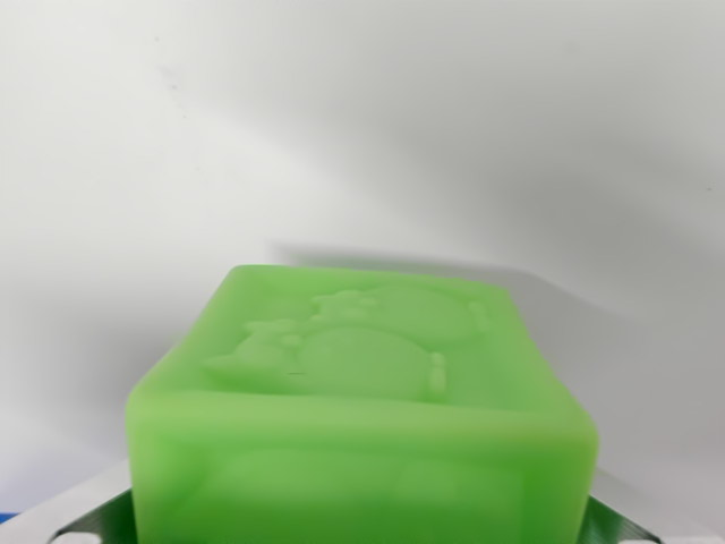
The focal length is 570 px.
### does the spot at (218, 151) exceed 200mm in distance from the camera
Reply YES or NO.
NO

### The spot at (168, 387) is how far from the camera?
7cm

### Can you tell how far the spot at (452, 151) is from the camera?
12cm

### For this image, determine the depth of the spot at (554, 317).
14cm

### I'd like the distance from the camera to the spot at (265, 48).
12cm

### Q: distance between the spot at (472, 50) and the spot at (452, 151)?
2cm

